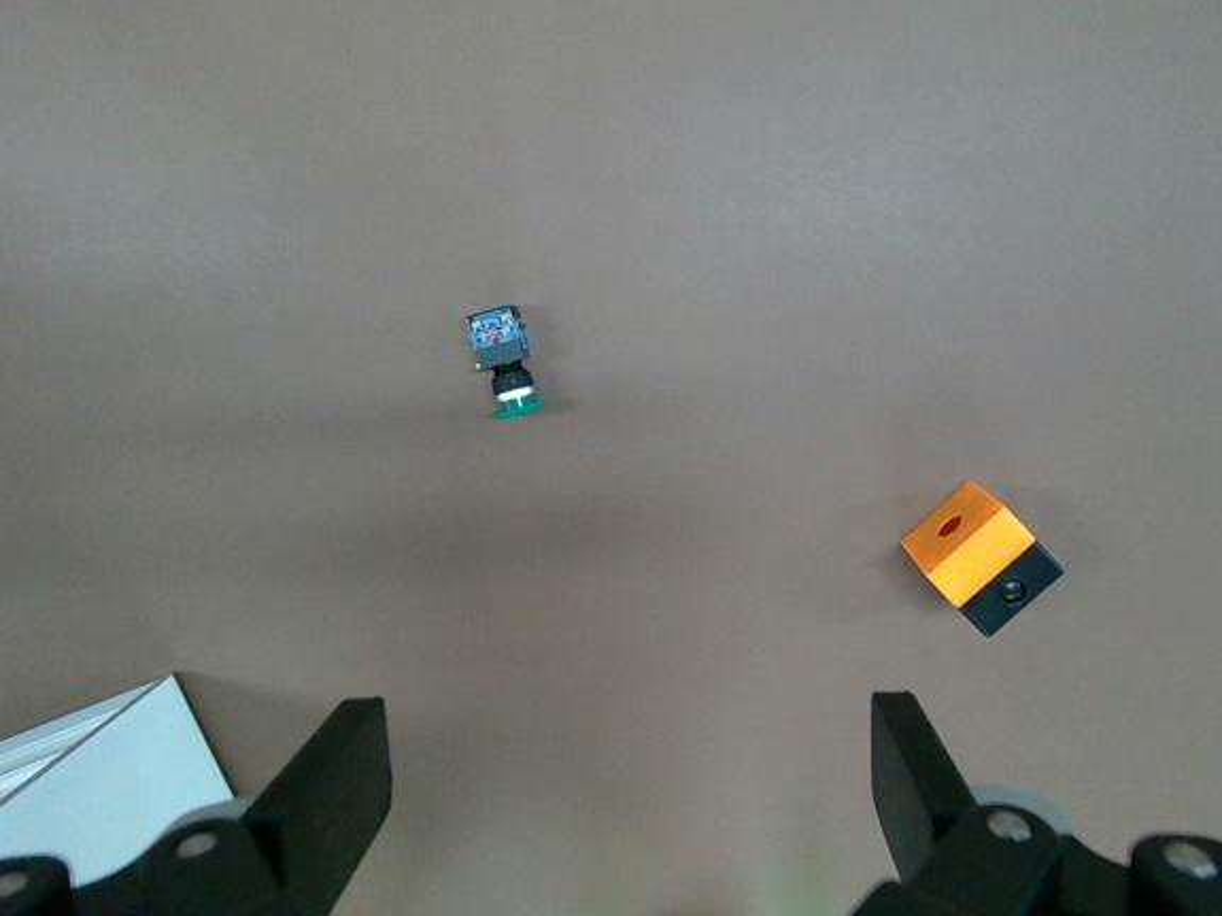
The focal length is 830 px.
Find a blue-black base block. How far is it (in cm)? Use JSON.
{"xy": [1031, 574], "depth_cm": 56.3}
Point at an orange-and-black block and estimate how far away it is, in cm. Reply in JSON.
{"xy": [980, 555], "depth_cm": 56.0}
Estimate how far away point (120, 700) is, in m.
0.647
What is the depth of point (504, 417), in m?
0.624
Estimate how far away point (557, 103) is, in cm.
58.3
